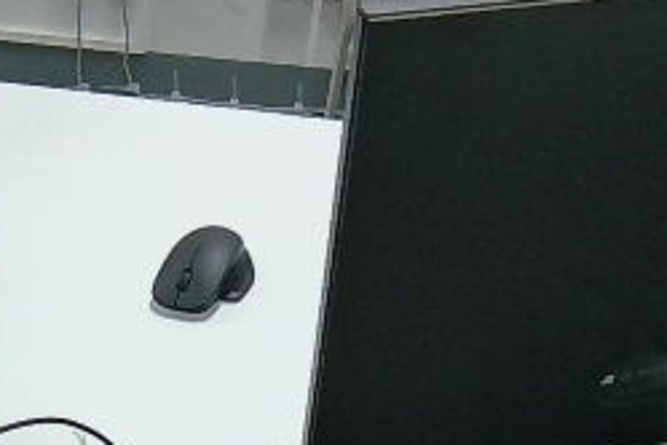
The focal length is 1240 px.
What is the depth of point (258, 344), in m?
1.03
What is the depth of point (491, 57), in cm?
53.1
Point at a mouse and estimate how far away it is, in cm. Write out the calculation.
Location: (210, 266)
Endpoints: (154, 297), (244, 249)
Apparent span = sqrt((244 - 154)^2 + (297 - 249)^2) = 102 px
Real span ≈ 8.9 cm
Depth = focal length * real span / apparent span = 1240 * 8.9 / 102 = 108.2 cm
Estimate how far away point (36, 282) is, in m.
1.07
